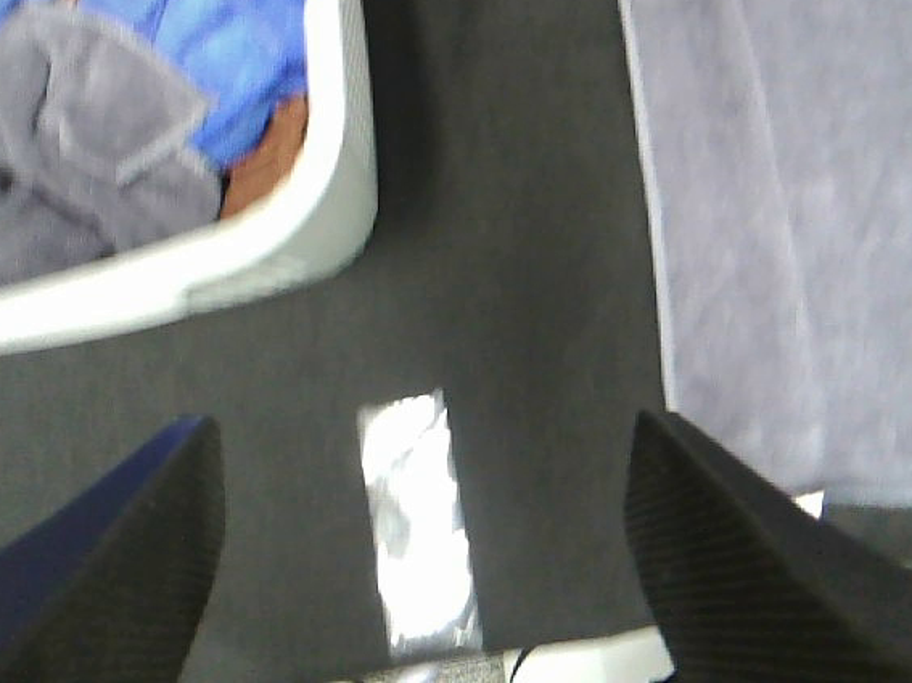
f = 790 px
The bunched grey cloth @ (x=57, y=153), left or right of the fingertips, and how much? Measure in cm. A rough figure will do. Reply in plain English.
I need to move sideways to line up with the bunched grey cloth @ (x=57, y=153), and the move is 16cm to the left.

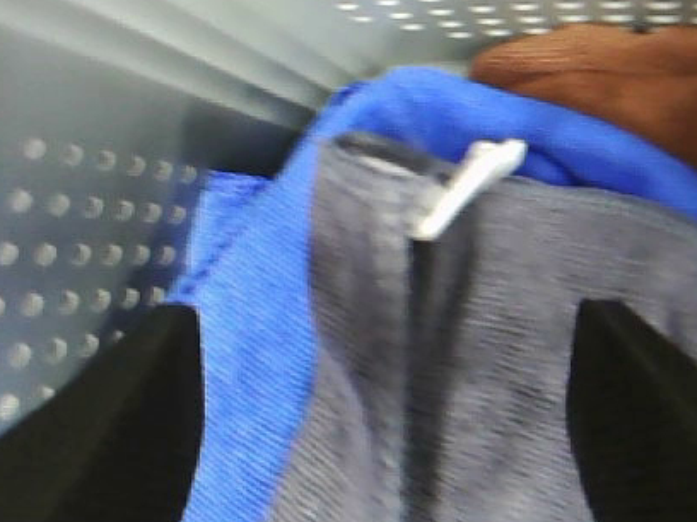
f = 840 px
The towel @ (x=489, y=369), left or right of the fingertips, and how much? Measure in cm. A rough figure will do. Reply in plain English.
I need to move sideways to line up with the towel @ (x=489, y=369), and the move is 2cm to the right.

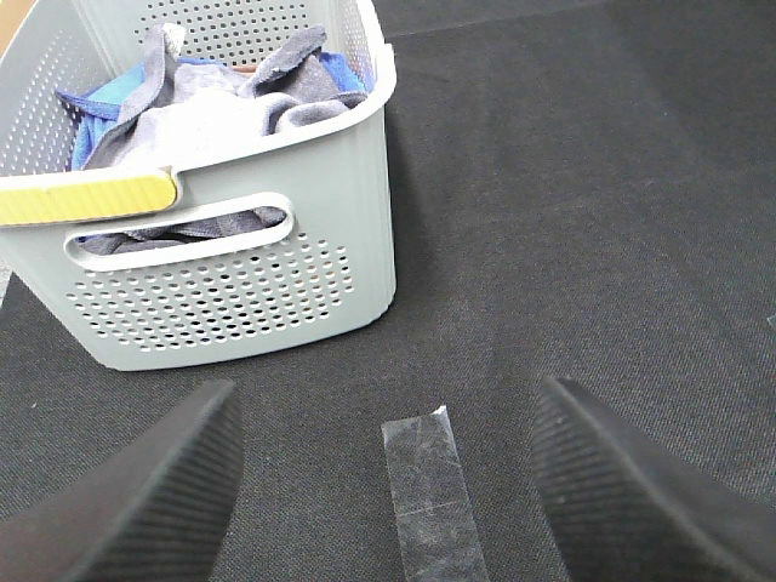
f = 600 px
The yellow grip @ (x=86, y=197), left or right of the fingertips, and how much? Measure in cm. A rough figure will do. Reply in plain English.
I need to move sideways to line up with the yellow grip @ (x=86, y=197), and the move is 14cm to the left.

